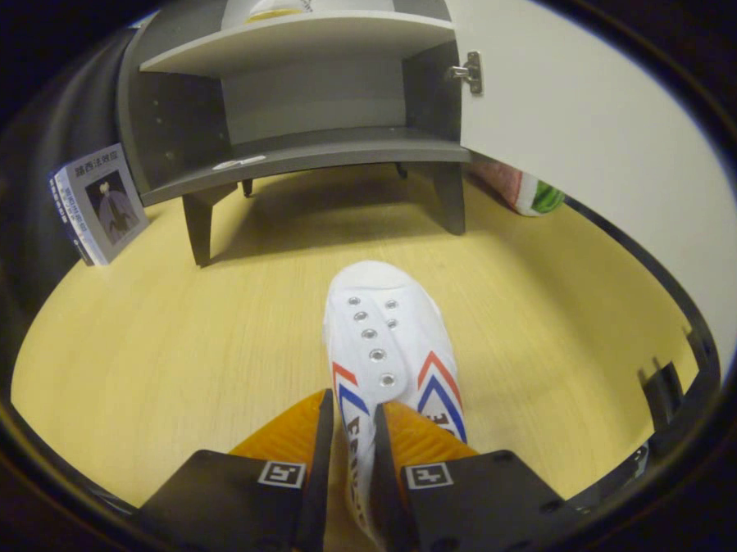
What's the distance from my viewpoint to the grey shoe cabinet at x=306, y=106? Looking through the camera, the grey shoe cabinet at x=306, y=106 is about 398 mm away.
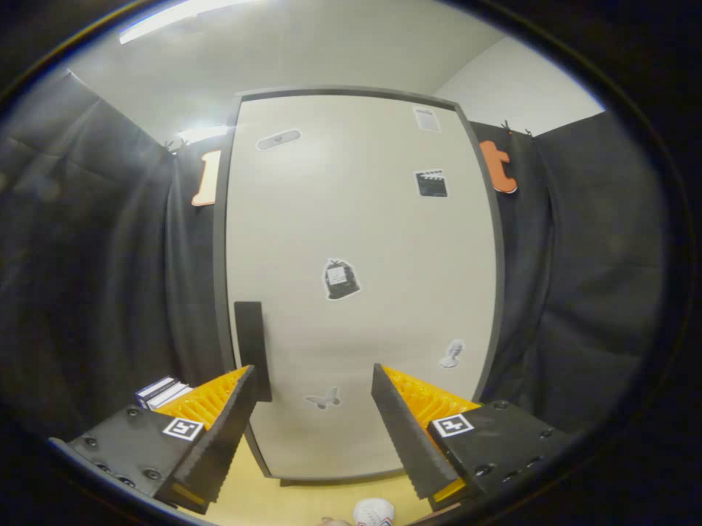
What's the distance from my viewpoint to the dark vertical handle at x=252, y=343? Looking through the camera, the dark vertical handle at x=252, y=343 is about 236 mm away.
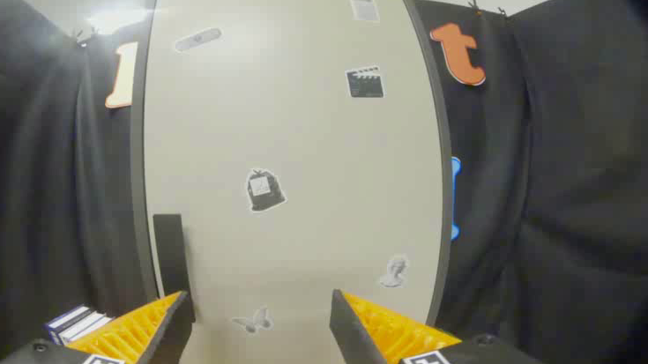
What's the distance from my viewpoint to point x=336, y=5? Looking through the camera, point x=336, y=5 is about 321 mm away.
